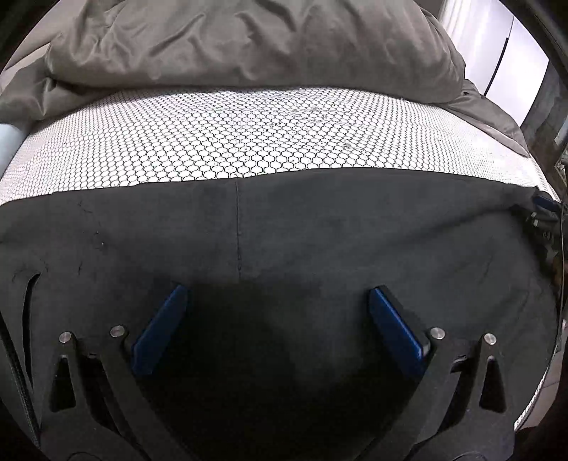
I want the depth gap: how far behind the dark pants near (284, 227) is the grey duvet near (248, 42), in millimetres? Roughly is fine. about 96 millimetres
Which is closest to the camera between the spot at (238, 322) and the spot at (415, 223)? the spot at (238, 322)
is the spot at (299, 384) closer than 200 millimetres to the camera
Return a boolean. true
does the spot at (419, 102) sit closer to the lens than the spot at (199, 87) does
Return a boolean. false
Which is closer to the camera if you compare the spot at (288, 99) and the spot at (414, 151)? the spot at (414, 151)
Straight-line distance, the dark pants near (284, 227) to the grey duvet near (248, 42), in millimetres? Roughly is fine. about 284 millimetres
